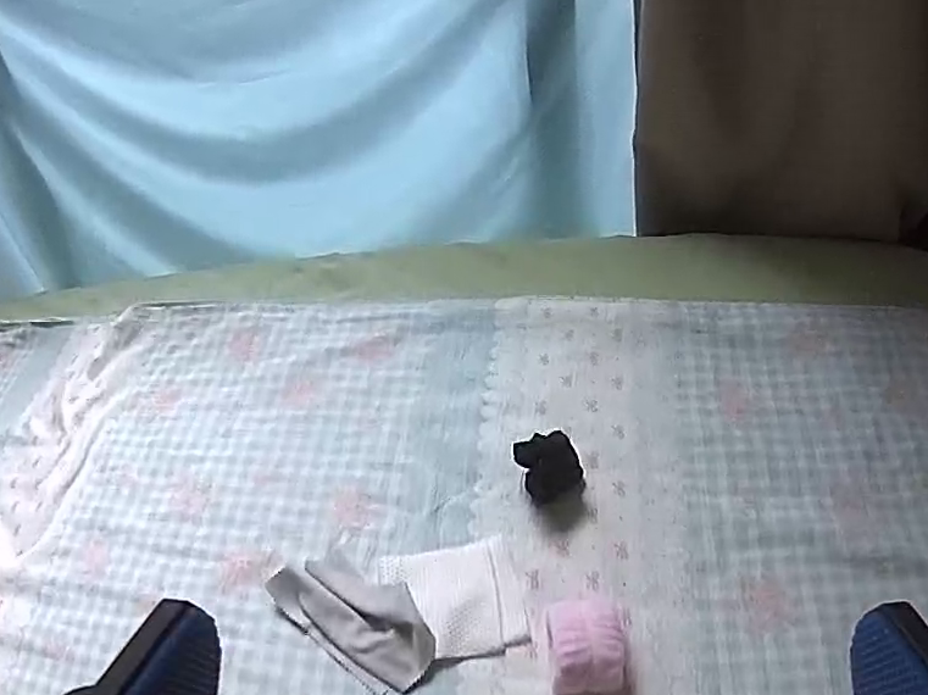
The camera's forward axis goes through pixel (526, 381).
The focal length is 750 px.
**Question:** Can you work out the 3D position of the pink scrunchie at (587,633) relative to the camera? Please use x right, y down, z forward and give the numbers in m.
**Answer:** [0.038, 0.161, 0.494]

